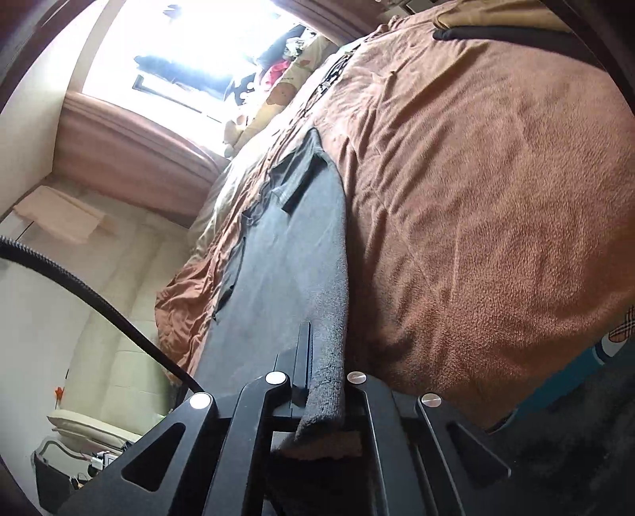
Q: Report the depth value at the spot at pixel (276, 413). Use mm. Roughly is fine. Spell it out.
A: seventy-nine millimetres
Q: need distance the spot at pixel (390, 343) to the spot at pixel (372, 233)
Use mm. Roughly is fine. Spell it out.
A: one hundred fifteen millimetres
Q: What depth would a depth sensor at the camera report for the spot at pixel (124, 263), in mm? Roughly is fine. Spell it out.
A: one thousand three hundred seventeen millimetres
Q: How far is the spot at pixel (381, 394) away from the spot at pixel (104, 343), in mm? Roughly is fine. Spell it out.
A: one thousand four hundred fifty millimetres
